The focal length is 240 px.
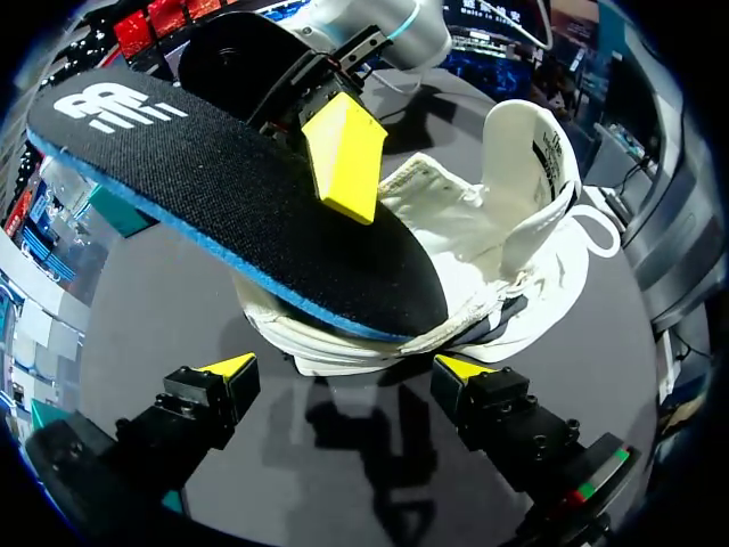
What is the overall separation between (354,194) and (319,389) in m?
0.165

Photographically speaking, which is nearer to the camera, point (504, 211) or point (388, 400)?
point (504, 211)

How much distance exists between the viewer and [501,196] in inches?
4.64

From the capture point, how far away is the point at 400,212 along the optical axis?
0.143 metres

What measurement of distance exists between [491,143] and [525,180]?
0.026 m

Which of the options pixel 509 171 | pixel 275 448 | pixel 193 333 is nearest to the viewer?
pixel 509 171

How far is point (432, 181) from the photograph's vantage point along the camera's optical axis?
0.397 feet

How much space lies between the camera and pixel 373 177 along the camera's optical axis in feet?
0.239

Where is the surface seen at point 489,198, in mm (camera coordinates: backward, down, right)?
(-126, -45, 81)

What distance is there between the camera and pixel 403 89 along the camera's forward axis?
0.479m

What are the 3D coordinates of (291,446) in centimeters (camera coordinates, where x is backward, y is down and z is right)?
(-15.4, 14.1, -5.4)

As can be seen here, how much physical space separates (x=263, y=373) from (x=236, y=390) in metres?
0.130

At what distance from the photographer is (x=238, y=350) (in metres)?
0.202

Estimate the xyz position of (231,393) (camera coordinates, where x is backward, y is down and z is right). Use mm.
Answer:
(-70, 43, -44)

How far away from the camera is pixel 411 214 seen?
0.145m

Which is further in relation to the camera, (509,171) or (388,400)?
(388,400)

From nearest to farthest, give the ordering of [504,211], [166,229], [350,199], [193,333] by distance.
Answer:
[350,199], [504,211], [193,333], [166,229]

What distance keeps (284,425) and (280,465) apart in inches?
1.52

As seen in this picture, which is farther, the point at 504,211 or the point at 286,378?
the point at 286,378

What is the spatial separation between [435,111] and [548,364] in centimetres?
47.7

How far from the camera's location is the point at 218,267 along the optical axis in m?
0.257

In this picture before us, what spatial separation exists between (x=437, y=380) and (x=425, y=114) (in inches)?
18.53

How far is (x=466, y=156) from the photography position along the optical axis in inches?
11.94
